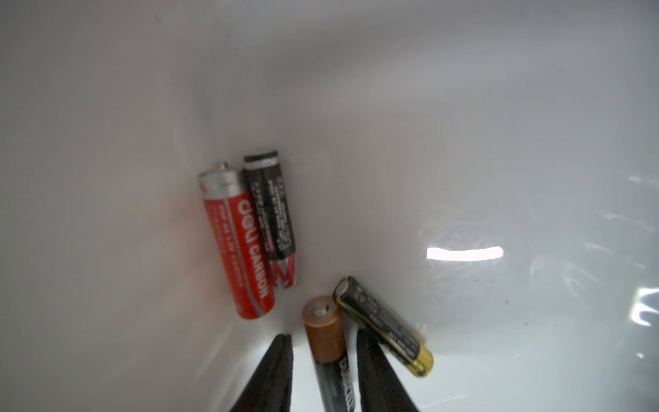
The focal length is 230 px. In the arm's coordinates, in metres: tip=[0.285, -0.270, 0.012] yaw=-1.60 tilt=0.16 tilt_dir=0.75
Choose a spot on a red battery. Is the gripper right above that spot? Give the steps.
Red battery: pixel (237, 242)
Where the gripper would land: (326, 346)
Error right in the image ≈ -0.026 m
Error up in the image ≈ 0.048 m
Image right, in the arm's axes = (cos(yaw), sin(yaw)) = (cos(-1.60), sin(-1.60)) = (-0.029, -1.000)
Image up, in the arm's axes = (-sin(yaw), cos(yaw)) = (1.000, -0.029)
Move = error right · image right + error up · image up = -0.026 · (-0.029, -1.000) + 0.048 · (1.000, -0.029) = (0.049, 0.025) m
New position = tip + move = (0.285, -0.270) + (0.049, 0.025) = (0.334, -0.245) m
Length of the move = √(0.049² + 0.025²) = 0.055 m
Lined up (within 0.02 m)? 0.055 ≥ 0.02, so no
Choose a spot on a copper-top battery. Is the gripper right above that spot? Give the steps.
Copper-top battery: pixel (324, 331)
Where the gripper would land: (326, 346)
Error right in the image ≈ 0.000 m
Error up in the image ≈ 0.018 m
Image right, in the arm's axes = (cos(yaw), sin(yaw)) = (cos(-1.60), sin(-1.60)) = (-0.029, -1.000)
Image up, in the arm's axes = (-sin(yaw), cos(yaw)) = (1.000, -0.029)
Move = error right · image right + error up · image up = 0.000 · (-0.029, -1.000) + 0.018 · (1.000, -0.029) = (0.018, -0.001) m
New position = tip + move = (0.285, -0.270) + (0.018, -0.001) = (0.303, -0.271) m
Length of the move = √(0.018² + (-0.001)²) = 0.018 m
Lined up (within 0.02 m)? 0.018 < 0.02, so yes
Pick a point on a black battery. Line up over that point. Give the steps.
Black battery: pixel (273, 214)
Where the gripper would land: (326, 346)
Error right in the image ≈ -0.016 m
Error up in the image ≈ 0.056 m
Image right, in the arm's axes = (cos(yaw), sin(yaw)) = (cos(-1.60), sin(-1.60)) = (-0.029, -1.000)
Image up, in the arm's axes = (-sin(yaw), cos(yaw)) = (1.000, -0.029)
Move = error right · image right + error up · image up = -0.016 · (-0.029, -1.000) + 0.056 · (1.000, -0.029) = (0.056, 0.014) m
New position = tip + move = (0.285, -0.270) + (0.056, 0.014) = (0.341, -0.256) m
Length of the move = √(0.056² + 0.014²) = 0.058 m
Lined up already (within 0.02 m)? 0.058 ≥ 0.02, so no
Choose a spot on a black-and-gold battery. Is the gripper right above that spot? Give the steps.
Black-and-gold battery: pixel (385, 328)
Where the gripper would land: (326, 346)
Error right in the image ≈ 0.021 m
Error up in the image ≈ 0.019 m
Image right, in the arm's axes = (cos(yaw), sin(yaw)) = (cos(-1.60), sin(-1.60)) = (-0.029, -1.000)
Image up, in the arm's axes = (-sin(yaw), cos(yaw)) = (1.000, -0.029)
Move = error right · image right + error up · image up = 0.021 · (-0.029, -1.000) + 0.019 · (1.000, -0.029) = (0.018, -0.022) m
New position = tip + move = (0.285, -0.270) + (0.018, -0.022) = (0.303, -0.292) m
Length of the move = √(0.018² + (-0.022)²) = 0.028 m
Lined up (within 0.02 m)? 0.028 ≥ 0.02, so no
